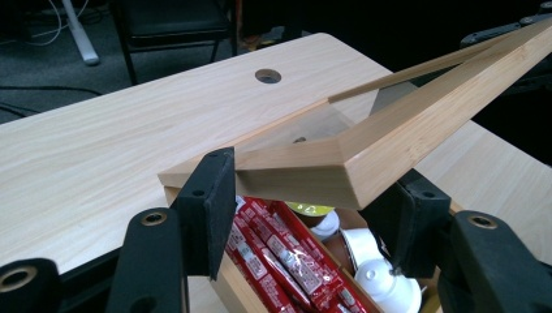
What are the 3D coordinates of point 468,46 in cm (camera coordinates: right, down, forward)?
(15.6, -9.0, 22.8)

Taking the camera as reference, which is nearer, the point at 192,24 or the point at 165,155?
the point at 165,155

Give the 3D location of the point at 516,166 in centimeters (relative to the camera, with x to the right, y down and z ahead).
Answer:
(38.8, 1.5, 45.3)

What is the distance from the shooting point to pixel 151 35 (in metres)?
1.02

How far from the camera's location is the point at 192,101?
0.45 m

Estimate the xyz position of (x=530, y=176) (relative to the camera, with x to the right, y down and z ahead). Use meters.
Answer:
(0.400, 0.031, 0.440)

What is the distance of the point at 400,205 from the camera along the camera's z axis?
3.13 inches

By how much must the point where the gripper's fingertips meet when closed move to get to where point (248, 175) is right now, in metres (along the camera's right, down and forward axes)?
(-0.020, 0.000, -0.005)

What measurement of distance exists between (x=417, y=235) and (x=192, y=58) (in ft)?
5.88

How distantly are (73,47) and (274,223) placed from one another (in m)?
1.86

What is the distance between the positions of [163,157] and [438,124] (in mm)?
341

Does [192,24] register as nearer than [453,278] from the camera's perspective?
No

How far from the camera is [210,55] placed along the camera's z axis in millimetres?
1723

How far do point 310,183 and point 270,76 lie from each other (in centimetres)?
49.4

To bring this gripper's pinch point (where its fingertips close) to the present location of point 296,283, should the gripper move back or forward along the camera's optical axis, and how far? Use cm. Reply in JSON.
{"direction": "forward", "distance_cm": 10.0}

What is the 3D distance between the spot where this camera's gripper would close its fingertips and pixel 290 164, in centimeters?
2.6

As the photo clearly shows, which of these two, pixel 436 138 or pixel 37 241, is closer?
pixel 436 138

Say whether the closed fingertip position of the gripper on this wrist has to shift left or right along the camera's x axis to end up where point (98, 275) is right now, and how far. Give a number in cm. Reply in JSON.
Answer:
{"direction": "left", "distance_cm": 5.0}

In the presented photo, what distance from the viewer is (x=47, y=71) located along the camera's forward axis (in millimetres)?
1406

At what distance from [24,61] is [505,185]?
6.493 ft

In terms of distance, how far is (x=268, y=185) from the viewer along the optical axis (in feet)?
0.33

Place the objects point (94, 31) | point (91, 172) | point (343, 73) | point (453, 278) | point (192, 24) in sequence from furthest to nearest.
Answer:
point (94, 31) → point (192, 24) → point (343, 73) → point (91, 172) → point (453, 278)

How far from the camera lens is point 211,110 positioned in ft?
1.45

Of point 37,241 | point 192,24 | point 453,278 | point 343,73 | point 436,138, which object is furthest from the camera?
point 192,24

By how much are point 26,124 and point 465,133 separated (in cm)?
67.3

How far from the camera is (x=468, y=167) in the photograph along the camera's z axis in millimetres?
433

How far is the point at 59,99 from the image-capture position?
4.234 ft
